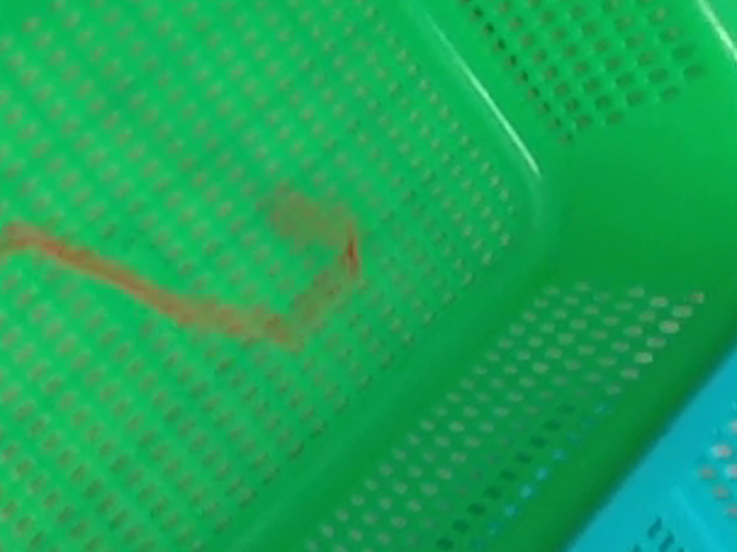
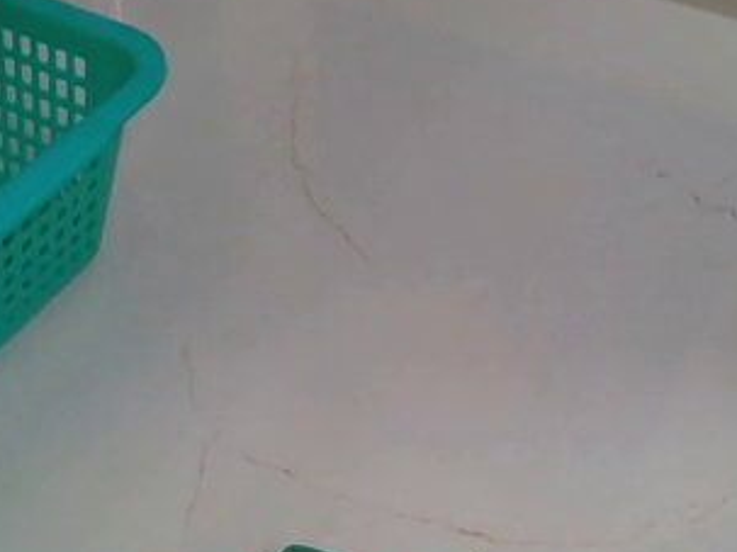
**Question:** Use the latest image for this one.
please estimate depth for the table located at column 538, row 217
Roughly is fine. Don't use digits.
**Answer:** Forty-nine centimetres

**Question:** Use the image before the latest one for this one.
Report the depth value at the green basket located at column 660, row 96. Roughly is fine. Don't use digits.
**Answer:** Thirty-three centimetres

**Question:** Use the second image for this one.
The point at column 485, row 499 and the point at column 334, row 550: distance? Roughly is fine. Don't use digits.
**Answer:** Six centimetres

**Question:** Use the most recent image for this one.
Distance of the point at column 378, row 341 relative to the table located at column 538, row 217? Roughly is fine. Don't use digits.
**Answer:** Twelve centimetres

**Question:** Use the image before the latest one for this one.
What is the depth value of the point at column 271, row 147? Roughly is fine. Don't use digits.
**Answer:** Thirty-three centimetres

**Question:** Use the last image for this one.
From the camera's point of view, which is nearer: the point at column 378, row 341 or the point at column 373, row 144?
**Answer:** The point at column 378, row 341

